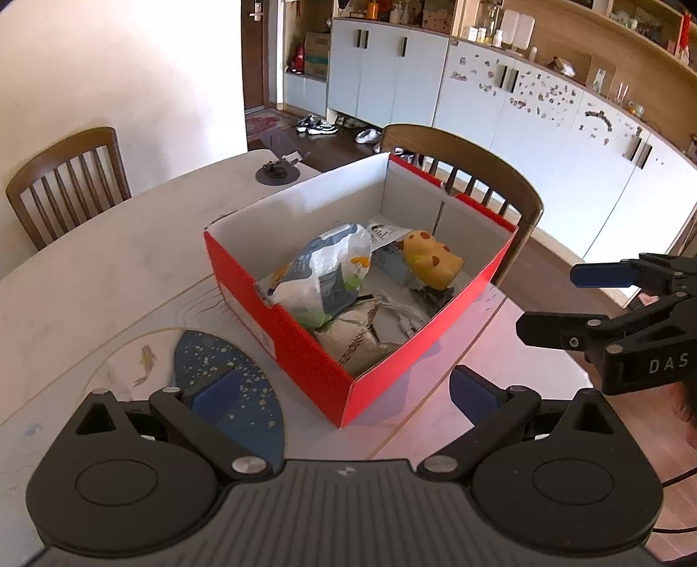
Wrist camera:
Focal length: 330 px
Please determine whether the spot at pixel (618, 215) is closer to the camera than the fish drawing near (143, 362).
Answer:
no
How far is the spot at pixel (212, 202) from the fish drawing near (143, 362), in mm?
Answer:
approx. 304 millimetres
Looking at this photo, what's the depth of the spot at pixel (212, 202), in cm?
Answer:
approx. 51.0 centimetres
